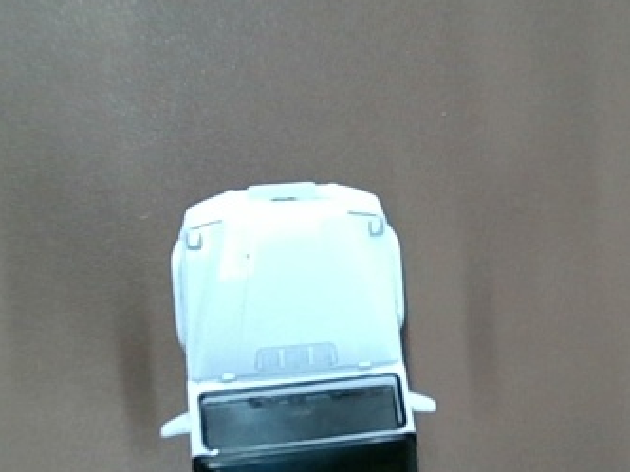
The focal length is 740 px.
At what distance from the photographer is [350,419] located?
0.476ft

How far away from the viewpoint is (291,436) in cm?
14.3

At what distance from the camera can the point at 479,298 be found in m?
0.191

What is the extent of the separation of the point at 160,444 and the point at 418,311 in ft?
0.242

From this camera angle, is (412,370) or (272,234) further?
(412,370)

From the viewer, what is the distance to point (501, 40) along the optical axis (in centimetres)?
19.0

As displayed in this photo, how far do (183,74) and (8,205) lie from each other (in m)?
0.053

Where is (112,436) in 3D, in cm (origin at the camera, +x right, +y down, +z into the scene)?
(-5.1, 5.1, 18.5)

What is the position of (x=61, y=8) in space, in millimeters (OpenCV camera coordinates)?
(-61, -55, 182)

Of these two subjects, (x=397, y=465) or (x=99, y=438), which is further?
(x=99, y=438)

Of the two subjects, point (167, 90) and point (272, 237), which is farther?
point (167, 90)

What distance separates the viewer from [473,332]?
7.53 inches

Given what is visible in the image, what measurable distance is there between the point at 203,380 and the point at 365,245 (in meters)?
0.044

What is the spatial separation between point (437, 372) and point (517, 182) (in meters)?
0.054

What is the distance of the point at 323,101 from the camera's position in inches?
7.36

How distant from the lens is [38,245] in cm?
18.3

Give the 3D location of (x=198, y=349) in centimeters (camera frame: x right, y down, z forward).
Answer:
(-2.4, 2.4, 15.5)

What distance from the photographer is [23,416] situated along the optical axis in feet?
0.602

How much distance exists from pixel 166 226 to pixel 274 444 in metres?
0.067

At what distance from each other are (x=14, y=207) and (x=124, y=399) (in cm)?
5.4

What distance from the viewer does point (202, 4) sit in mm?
184
